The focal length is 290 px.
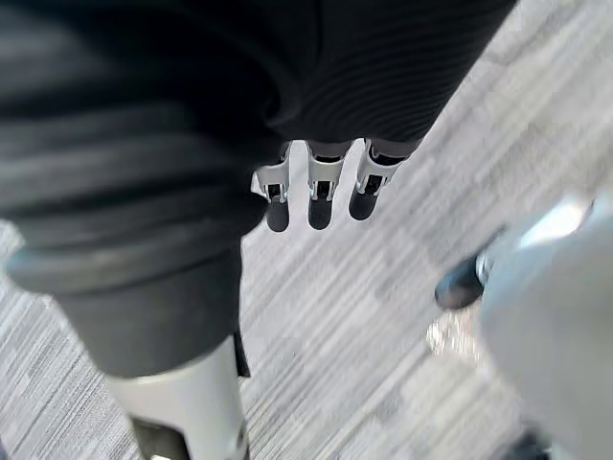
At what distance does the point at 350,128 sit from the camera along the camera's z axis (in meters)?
0.077

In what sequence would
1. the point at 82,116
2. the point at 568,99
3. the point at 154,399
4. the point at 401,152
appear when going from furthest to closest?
1. the point at 568,99
2. the point at 401,152
3. the point at 154,399
4. the point at 82,116

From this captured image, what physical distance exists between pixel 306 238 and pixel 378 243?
14.2 cm

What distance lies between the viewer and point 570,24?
1.558 ft

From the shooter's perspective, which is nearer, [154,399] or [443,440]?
[154,399]

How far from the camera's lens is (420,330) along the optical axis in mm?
507

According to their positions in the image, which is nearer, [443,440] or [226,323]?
[226,323]

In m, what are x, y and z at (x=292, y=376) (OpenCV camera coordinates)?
(-0.010, 0.264, 0.568)

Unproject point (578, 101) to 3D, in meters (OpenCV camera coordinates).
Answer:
(0.460, -0.229, 0.464)

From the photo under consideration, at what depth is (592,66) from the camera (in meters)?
0.461

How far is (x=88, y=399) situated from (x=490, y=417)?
2.908 feet

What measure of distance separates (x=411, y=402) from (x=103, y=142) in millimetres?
590

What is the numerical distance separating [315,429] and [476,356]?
0.316 metres

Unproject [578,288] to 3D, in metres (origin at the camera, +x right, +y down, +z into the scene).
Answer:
(0.153, 0.026, 0.156)

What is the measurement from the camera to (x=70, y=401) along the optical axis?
75.0 cm

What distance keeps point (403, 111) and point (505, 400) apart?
57.1cm

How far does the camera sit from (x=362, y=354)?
0.532m

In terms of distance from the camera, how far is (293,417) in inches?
22.03

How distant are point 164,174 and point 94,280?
2.1 centimetres

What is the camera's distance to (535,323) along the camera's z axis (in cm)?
18.3

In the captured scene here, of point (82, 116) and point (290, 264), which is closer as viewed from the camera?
point (82, 116)

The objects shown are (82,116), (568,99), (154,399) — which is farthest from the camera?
(568,99)

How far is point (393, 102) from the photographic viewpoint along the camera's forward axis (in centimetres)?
6.8
